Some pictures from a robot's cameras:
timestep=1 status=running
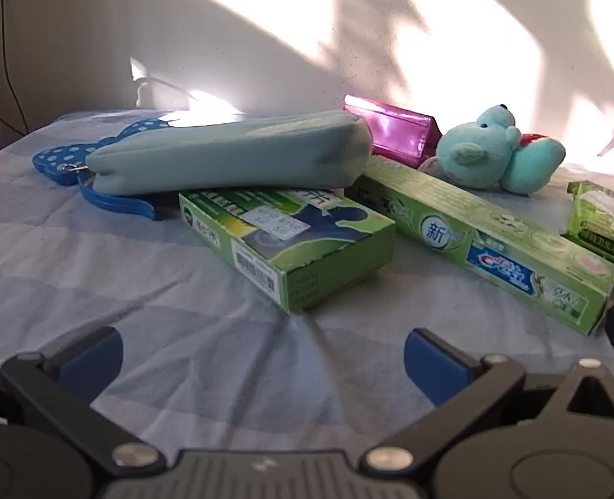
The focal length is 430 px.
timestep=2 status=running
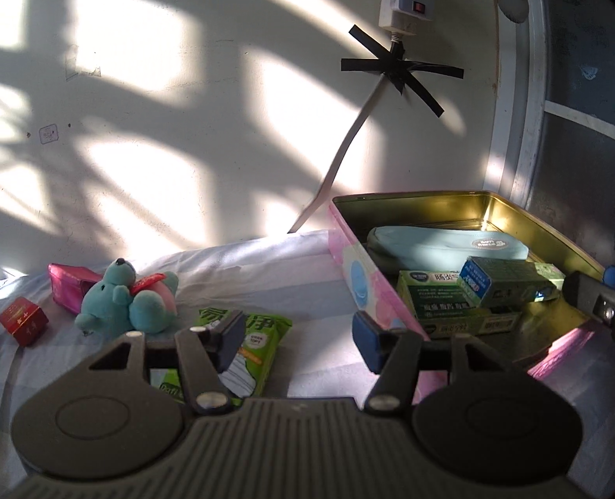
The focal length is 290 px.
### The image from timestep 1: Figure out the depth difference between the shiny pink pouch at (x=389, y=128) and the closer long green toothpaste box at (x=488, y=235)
14.7 cm

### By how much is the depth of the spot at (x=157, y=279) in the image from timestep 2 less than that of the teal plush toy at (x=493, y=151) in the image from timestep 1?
6.9 cm

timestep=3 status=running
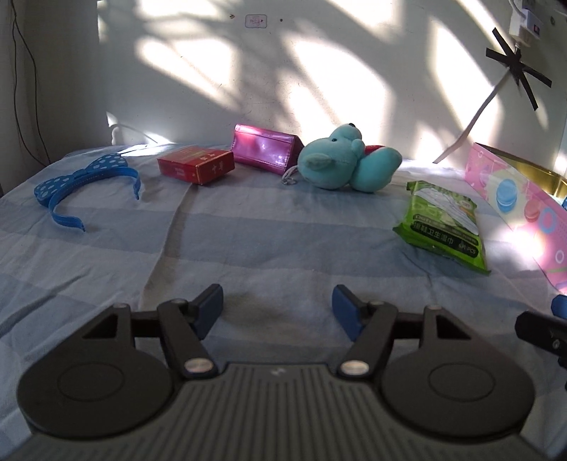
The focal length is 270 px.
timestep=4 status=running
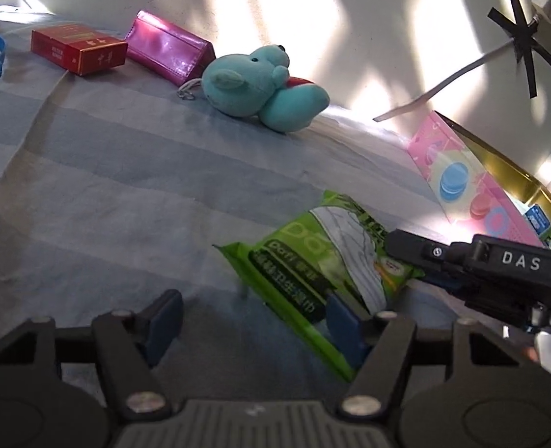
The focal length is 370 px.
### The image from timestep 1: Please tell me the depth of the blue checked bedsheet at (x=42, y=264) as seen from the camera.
24.8 cm

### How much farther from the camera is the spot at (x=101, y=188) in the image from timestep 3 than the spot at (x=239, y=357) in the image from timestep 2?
7.6 cm

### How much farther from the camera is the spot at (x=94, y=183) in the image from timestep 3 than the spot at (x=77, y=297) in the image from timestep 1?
7.5 cm

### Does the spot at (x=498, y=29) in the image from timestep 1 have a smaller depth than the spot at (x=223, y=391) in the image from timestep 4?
No

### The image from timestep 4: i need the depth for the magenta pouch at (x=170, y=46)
31.5 cm

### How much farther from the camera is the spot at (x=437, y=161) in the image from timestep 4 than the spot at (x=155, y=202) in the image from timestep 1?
10.9 cm

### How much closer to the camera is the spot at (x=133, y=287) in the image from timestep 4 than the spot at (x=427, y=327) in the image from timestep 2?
8.3 cm

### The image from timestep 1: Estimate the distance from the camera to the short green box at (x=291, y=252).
21.6 cm

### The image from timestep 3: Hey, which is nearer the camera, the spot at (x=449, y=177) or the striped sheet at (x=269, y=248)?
The striped sheet at (x=269, y=248)

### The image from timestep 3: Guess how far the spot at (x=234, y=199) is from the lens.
26.5 cm

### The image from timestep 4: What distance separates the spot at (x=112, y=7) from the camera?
37.5 cm

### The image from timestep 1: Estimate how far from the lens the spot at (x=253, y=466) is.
5.9 cm

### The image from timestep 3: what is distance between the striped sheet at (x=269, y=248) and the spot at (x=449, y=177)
35.7 cm

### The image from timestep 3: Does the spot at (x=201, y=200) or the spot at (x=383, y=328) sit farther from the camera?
The spot at (x=201, y=200)

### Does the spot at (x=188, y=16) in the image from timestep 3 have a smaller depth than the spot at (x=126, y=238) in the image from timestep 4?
No

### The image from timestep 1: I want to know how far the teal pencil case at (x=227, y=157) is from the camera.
27.0 cm

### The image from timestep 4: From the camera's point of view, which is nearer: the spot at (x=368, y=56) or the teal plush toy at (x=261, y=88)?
The teal plush toy at (x=261, y=88)

